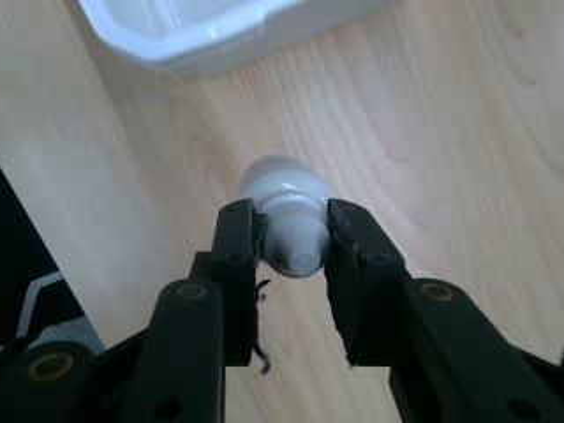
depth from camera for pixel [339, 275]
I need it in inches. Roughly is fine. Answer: 4
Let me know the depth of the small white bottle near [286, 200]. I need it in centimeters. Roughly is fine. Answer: 11
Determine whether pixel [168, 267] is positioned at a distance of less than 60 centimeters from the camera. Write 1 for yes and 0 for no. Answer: 1
